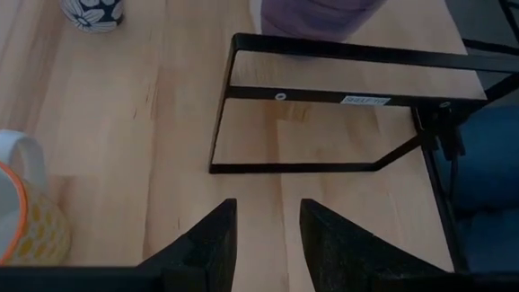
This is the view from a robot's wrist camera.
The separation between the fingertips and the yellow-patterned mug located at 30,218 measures 0.15 meters.
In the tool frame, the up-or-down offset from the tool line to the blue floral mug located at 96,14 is 0.10 meters up.
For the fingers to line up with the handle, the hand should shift 0.17 meters left.
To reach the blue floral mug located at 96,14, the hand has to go left.
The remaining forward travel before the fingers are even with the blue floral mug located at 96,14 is 0.25 meters.
